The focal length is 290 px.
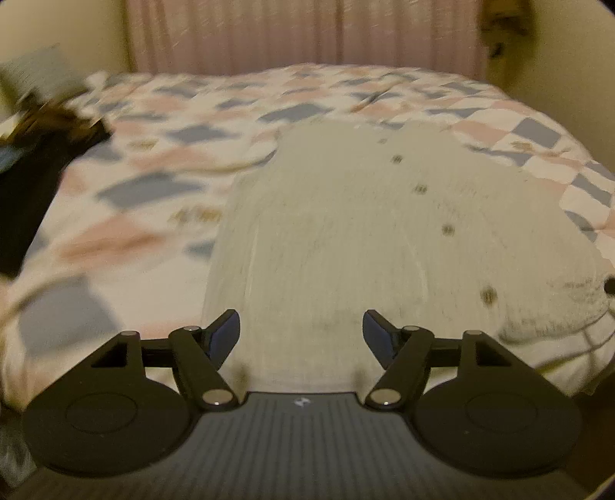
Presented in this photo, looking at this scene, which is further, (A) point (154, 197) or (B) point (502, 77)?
(B) point (502, 77)

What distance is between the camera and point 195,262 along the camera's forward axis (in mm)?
301

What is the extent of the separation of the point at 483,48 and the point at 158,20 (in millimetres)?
2344

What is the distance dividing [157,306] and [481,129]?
79.8 cm

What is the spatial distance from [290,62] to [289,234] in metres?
1.83

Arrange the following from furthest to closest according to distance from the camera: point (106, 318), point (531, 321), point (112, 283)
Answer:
point (112, 283) > point (106, 318) > point (531, 321)

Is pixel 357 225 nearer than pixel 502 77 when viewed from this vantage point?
Yes

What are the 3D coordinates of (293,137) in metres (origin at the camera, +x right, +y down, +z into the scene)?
(-0.016, -0.212, 0.534)

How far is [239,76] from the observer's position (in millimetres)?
1124

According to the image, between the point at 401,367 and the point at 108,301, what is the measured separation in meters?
0.29

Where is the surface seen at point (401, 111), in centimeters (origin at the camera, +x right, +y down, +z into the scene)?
(27.4, -36.8, 69.3)

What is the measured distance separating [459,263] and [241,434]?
24.8 cm

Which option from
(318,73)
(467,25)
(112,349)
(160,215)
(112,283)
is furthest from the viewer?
(467,25)

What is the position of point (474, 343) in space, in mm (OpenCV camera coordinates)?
(58, 33, 79)

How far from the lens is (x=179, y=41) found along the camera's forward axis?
4.827ft

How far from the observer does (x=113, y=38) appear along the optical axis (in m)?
1.23

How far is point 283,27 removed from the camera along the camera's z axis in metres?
1.48

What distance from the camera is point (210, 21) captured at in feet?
4.60

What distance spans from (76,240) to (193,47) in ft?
6.10

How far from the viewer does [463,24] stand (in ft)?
4.40

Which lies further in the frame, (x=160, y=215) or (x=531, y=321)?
(x=160, y=215)

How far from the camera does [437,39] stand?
58.18 inches

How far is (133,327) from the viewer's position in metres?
0.22
